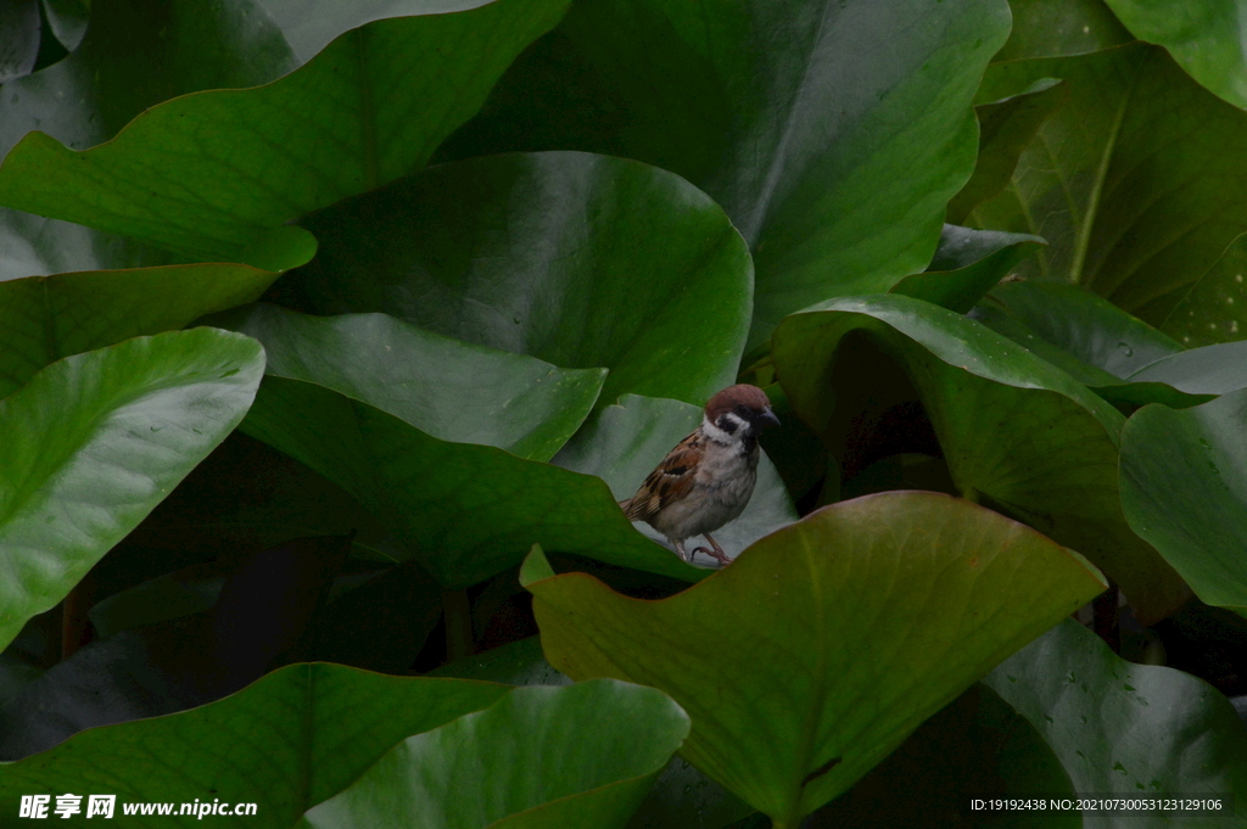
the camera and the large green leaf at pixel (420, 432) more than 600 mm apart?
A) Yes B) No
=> A
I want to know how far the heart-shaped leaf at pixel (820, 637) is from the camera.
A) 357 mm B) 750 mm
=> B
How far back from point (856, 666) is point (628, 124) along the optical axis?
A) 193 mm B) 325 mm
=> B
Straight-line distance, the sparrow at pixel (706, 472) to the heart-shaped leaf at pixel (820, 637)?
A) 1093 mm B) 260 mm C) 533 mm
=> B
